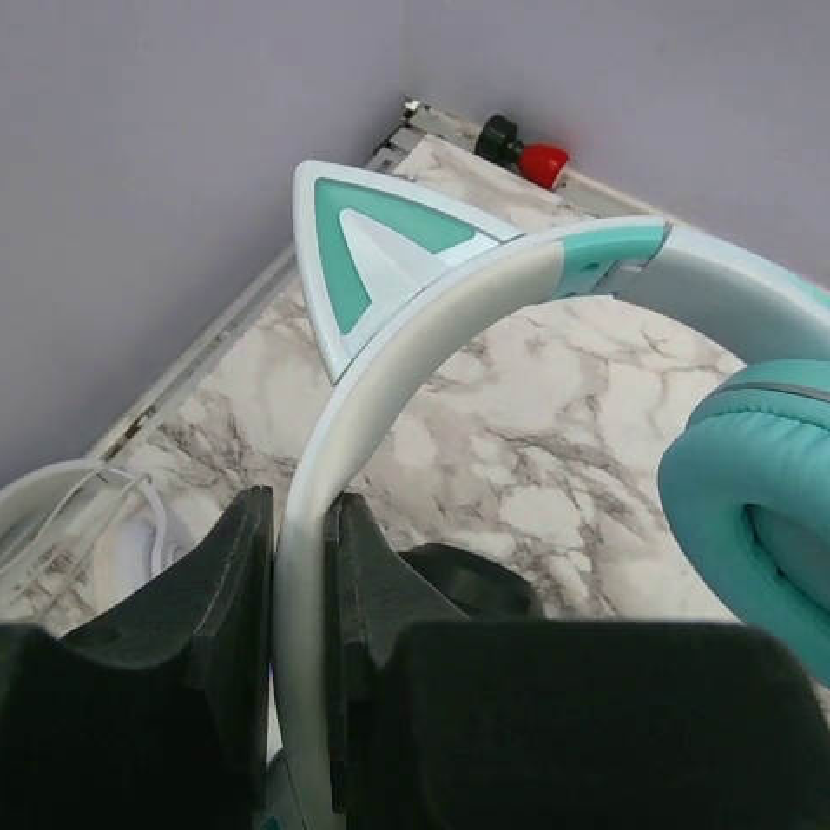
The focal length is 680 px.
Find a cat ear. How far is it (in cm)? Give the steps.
Position in the image: (377, 235)
Edges: (309, 161), (416, 294)
Size in the image = √((416 − 309)² + (294 − 161)²) = 171 px
Real size ≈ 3.7 cm
Distance from the camera = focal length × real size / size in the image = 680 × 3.7 / 171 = 14.7 cm
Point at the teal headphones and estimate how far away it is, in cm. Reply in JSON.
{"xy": [771, 481], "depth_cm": 12.6}
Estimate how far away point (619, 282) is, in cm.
15.8
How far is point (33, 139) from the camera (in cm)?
35.9
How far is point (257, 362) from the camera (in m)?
0.532
